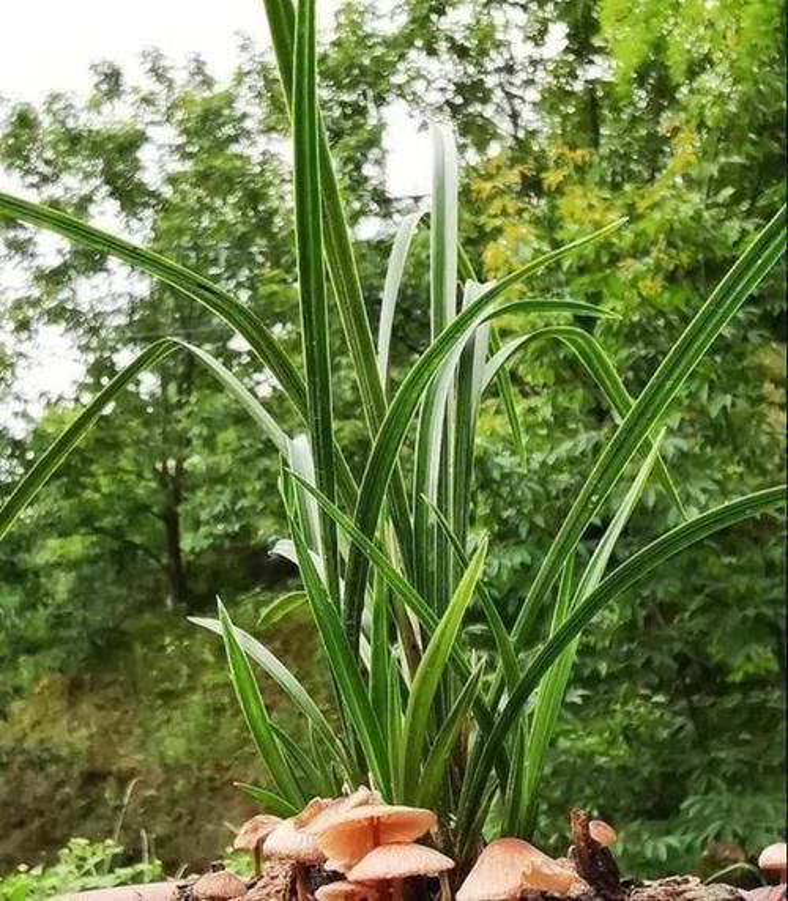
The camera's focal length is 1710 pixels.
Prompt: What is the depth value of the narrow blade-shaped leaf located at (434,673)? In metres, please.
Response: about 0.577 metres

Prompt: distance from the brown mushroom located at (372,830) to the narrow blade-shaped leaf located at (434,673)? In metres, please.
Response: about 0.056 metres

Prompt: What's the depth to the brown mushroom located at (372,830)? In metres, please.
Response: about 0.560 metres

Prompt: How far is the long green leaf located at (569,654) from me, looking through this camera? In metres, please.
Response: about 0.638 metres

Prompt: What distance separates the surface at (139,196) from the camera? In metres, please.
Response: about 0.804 metres

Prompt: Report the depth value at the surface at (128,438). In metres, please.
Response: about 0.800 metres

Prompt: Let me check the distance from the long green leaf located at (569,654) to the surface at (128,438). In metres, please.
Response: about 0.262 metres

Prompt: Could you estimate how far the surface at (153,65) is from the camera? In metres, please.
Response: about 0.816 metres

